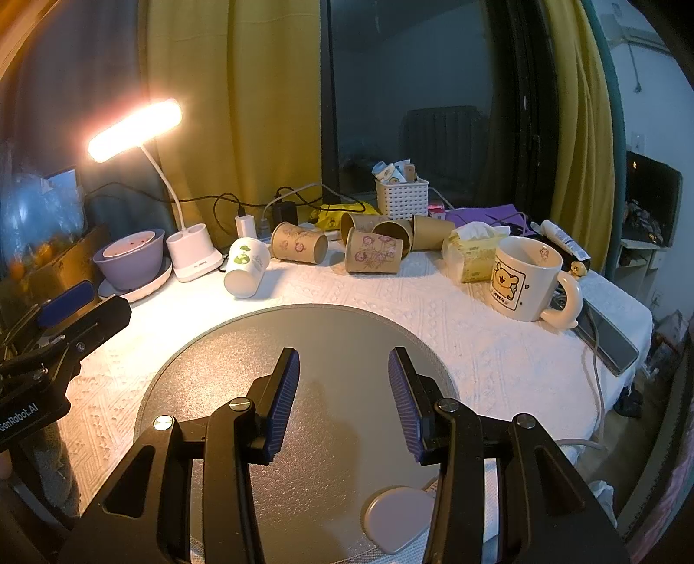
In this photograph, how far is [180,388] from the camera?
230mm

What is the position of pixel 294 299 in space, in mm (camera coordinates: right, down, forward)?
(-70, 22, 379)

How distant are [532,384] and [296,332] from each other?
273mm

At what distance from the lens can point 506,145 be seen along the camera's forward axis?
2.876 ft

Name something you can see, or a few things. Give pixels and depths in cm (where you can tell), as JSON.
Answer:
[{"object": "bear mug", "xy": [527, 278], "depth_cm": 26.4}, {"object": "mat", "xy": [304, 347]}, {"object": "phone", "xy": [607, 343]}]

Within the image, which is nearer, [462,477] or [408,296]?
[462,477]

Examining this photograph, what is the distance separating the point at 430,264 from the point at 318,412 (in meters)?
0.32

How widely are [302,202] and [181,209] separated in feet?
0.85

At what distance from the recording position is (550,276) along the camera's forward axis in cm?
25.1

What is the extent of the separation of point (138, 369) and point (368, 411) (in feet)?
0.91

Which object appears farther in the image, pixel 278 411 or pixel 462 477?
pixel 278 411

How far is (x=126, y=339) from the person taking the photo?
0.29 metres

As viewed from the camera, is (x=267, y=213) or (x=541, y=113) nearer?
(x=267, y=213)

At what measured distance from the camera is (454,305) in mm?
339

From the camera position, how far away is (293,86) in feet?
1.30

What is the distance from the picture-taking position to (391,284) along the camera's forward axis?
39.9 cm

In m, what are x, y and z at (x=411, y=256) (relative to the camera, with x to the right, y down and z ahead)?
(0.125, -0.051, 0.475)

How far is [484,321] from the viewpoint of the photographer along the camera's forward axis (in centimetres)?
30.3
